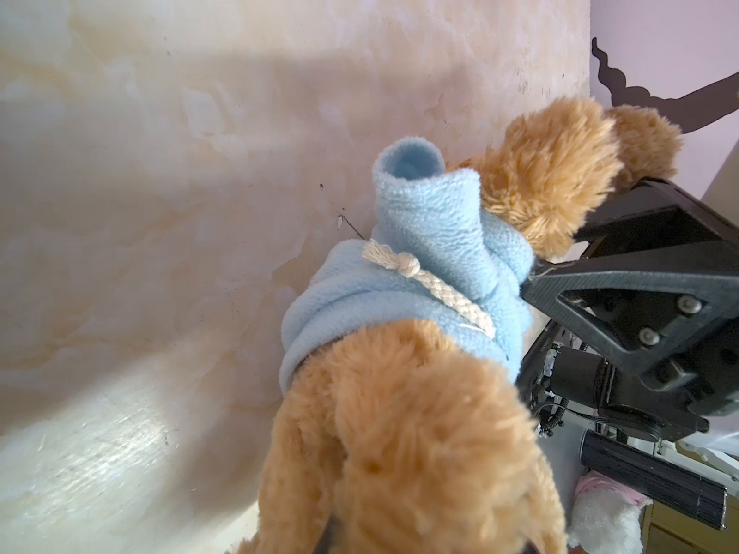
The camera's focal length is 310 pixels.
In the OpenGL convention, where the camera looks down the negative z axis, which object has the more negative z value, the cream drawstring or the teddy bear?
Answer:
the cream drawstring
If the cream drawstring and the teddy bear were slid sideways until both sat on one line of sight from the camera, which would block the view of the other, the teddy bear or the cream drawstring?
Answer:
the teddy bear
